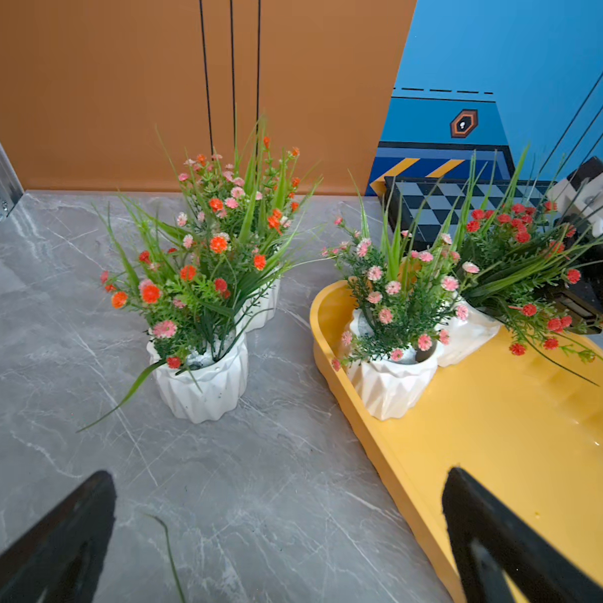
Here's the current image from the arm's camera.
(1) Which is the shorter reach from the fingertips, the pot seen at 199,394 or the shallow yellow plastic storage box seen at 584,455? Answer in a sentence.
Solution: The pot is nearest.
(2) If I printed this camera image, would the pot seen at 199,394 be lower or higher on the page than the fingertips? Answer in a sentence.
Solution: The pot seen at 199,394 is higher in the camera image.
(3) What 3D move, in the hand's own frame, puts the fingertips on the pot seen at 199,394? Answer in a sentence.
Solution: It's 0.069 m left, 0.109 m down and 0.156 m forward in the gripper's frame.
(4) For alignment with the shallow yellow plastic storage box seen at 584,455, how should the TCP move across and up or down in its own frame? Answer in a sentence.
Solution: Move 0.296 m right and 0.190 m down.
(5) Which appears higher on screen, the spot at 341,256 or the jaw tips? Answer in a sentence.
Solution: In the frame, the spot at 341,256 appears higher than the jaw tips.
